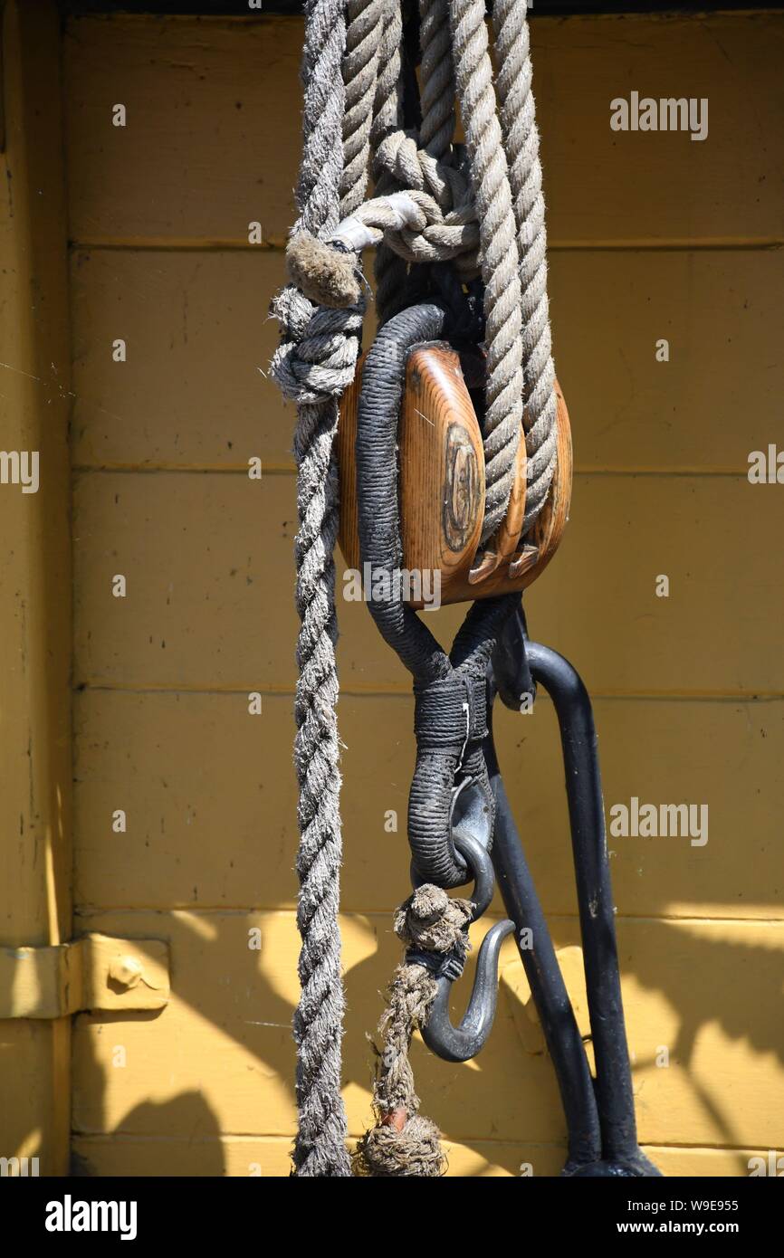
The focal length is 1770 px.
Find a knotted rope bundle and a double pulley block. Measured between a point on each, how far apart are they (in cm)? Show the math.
Knotted rope bundle: at (397, 1026), depth ≈ 141.9 cm
Double pulley block: at (454, 482), depth ≈ 141.6 cm
Offset across the image ≈ 43.8 cm
Depth offset = 141.9 − 141.6 = 0.3 cm
Total distance = √(offset across the image² + depth offset²) = √(43.8² + 0.3²) = 43.8 cm
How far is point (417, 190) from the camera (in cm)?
145.0
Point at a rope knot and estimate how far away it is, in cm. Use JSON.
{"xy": [315, 347], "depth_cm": 140.9}
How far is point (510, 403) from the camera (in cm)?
144.6
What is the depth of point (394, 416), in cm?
143.2
